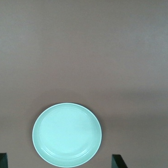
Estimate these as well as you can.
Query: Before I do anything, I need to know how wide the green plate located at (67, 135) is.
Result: 7.8 inches.
